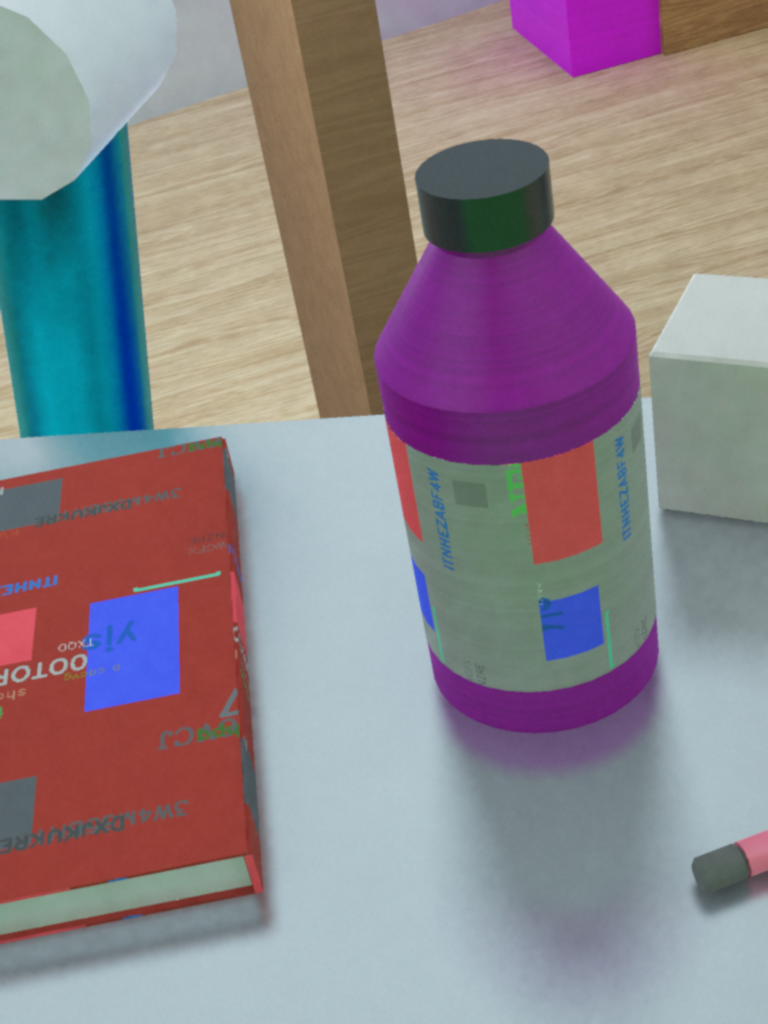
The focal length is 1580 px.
- How much is the distance from the bottle at (519, 452) to the surface at (80, 381)? Roughly is fine.
- roughly 0.29 meters
- Say which is nearer to the lens: the bottle at (519, 452) or the surface at (755, 671).
- the bottle at (519, 452)
- Find the depth of the surface at (514, 841). Roughly is fine.
- roughly 0.38 meters
- Give the depth of the surface at (127, 252) relative to the camera. Roughly is fine.
- roughly 0.58 meters
- How long would a straight line from the surface at (100, 205) to the surface at (755, 671) be? Roughly is fine.
- roughly 0.29 meters
- Between the surface at (668, 583) and the surface at (80, 381), what's closest to the camera?
- the surface at (668, 583)
